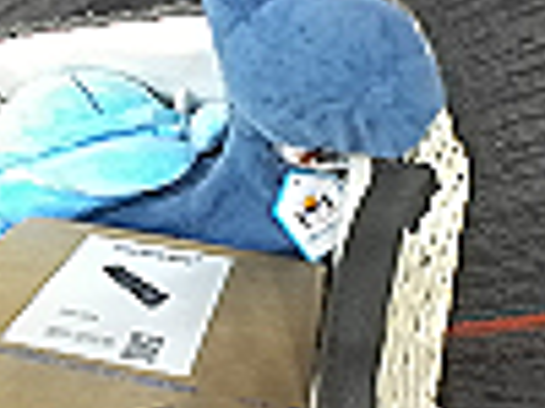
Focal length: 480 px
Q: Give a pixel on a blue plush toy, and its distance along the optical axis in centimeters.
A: (307, 68), 13 cm
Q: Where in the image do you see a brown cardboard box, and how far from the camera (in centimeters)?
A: (106, 340), 19 cm
